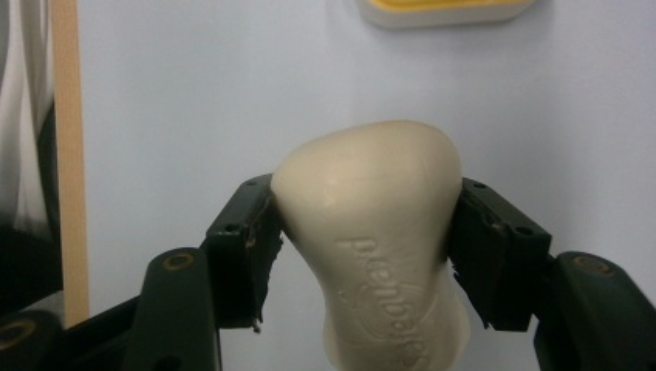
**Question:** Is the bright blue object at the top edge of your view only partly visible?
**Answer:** Partly visible, but it's yellow and white.

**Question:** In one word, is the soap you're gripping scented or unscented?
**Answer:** Unknown

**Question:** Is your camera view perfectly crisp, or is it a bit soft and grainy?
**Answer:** A bit soft and grainy.

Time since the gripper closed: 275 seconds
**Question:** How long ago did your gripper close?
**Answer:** My gripper closed 275 seconds ago.

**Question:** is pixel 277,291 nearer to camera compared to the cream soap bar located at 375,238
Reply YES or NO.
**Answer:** NO

